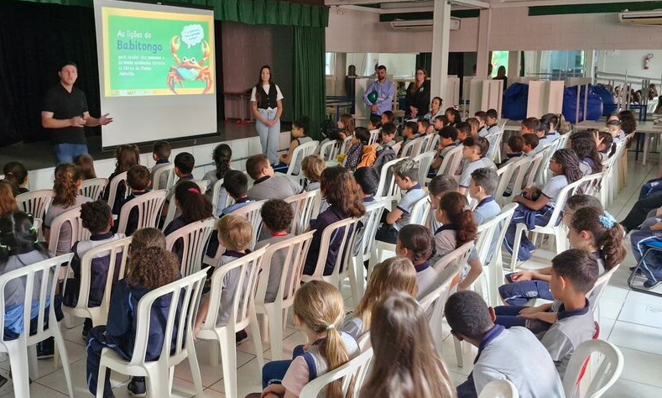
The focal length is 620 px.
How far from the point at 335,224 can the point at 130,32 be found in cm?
470

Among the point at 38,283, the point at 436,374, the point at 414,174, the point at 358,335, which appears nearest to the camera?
the point at 436,374

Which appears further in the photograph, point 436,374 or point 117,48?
point 117,48

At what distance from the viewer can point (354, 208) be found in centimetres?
337

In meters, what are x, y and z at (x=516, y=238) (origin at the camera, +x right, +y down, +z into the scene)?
(1.22, 0.26, 4.11)

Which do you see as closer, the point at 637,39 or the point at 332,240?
the point at 332,240

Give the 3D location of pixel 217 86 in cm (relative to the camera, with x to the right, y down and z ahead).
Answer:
(-196, -195, 1076)

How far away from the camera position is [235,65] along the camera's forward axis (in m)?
10.6

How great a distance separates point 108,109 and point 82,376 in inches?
170

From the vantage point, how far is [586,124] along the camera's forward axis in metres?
9.03

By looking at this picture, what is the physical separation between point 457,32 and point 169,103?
21.5ft

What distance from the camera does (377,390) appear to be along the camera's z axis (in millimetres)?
1580

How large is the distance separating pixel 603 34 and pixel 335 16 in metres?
4.78

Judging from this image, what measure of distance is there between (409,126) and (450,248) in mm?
3912

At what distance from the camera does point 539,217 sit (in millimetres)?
4411

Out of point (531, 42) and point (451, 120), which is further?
point (531, 42)

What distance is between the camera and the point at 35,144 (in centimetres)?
889

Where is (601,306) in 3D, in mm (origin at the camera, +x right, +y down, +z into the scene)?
(1745, 696, 4033)

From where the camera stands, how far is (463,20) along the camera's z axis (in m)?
11.9

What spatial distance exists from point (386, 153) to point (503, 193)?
1051 mm

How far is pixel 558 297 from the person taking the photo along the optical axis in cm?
230

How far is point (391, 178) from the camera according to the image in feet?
16.9

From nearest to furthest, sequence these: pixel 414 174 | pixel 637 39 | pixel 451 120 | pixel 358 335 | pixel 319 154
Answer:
pixel 358 335 < pixel 414 174 < pixel 319 154 < pixel 451 120 < pixel 637 39
